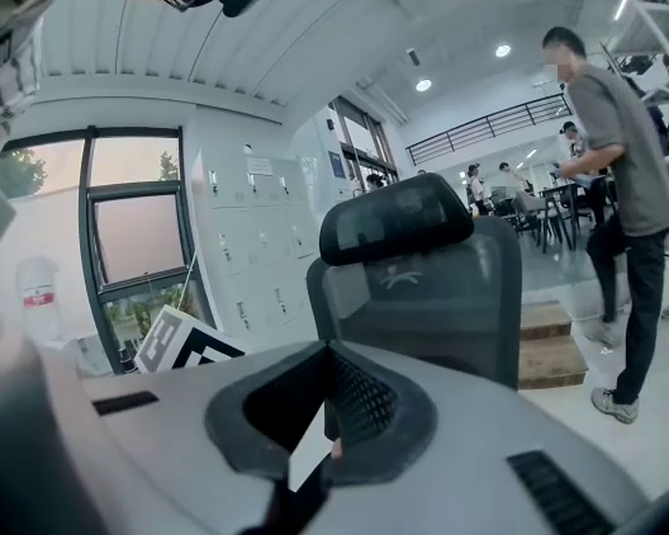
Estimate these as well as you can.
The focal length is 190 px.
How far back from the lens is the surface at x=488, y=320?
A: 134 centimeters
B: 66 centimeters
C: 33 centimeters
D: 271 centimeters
C: 33 centimeters
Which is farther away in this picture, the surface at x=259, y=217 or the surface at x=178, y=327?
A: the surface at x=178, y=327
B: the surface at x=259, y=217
B: the surface at x=259, y=217
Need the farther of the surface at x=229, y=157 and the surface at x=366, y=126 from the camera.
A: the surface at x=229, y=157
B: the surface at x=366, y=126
B: the surface at x=366, y=126
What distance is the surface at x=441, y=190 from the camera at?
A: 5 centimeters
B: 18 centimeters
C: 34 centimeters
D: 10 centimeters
C: 34 centimeters
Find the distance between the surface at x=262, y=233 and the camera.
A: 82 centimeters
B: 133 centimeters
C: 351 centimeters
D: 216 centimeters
B: 133 centimeters
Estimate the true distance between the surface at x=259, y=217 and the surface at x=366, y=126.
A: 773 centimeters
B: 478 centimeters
B: 478 centimeters
